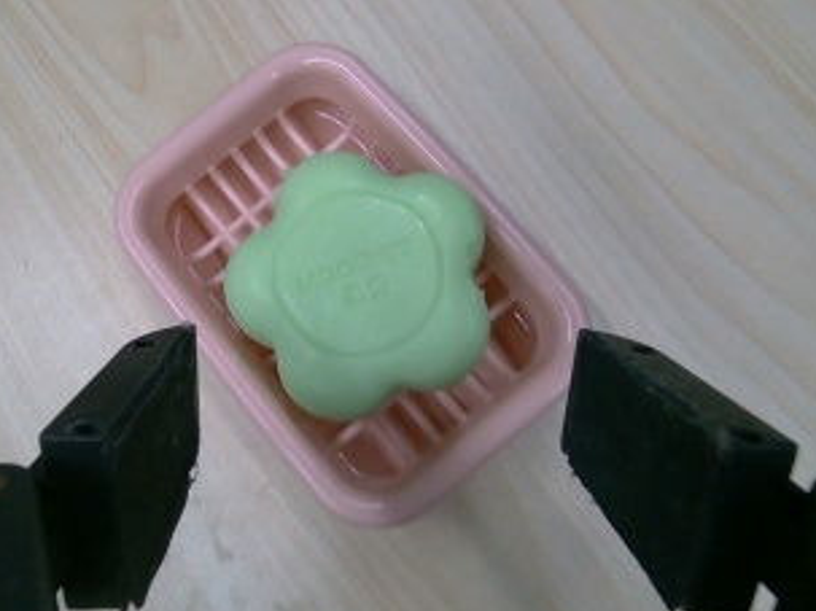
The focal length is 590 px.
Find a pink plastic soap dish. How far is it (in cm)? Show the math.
Pixel: (311, 106)
Endpoints: (209, 109), (493, 450)
Apparent size = √((493 − 209)² + (450 − 109)²) = 444 px
Real size ≈ 12.0 cm
Distance = focal length × real size ÷ apparent size = 590 × 12.0 ÷ 444 = 15.9 cm
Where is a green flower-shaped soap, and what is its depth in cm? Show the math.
Pixel: (356, 297)
Endpoints: (348, 155), (363, 416)
Apparent size = √((363 − 348)² + (416 − 155)²) = 261 px
Real size ≈ 6.2 cm
Distance = focal length × real size ÷ apparent size = 590 × 6.2 ÷ 261 = 14.0 cm
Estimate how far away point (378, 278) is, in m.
0.133
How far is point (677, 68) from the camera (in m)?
0.186
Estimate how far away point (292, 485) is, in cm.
17.9
